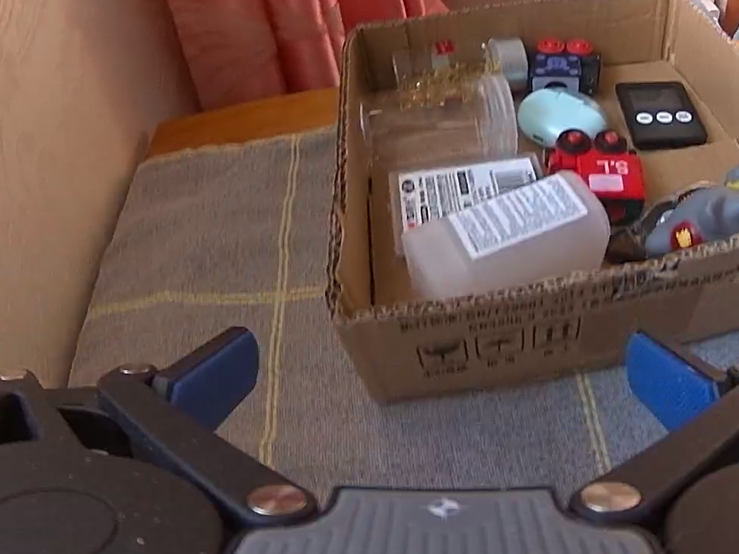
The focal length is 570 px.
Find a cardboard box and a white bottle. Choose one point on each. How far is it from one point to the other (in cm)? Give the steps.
Cardboard box: at (603, 312), depth ≈ 22.7 cm
White bottle: at (504, 240), depth ≈ 23.1 cm
Offset across the image ≈ 5.2 cm
Depth offset = 23.1 - 22.7 = 0.4 cm
Total distance = sqrt(offset across the image^2 + depth offset^2) = sqrt(5.2^2 + 0.4^2) = 5.2 cm
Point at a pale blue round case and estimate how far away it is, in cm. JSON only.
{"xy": [561, 116], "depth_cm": 35.0}
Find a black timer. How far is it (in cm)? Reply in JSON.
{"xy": [661, 116], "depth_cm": 36.1}
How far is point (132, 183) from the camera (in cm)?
40.4
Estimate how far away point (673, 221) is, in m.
0.252
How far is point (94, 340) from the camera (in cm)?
29.2
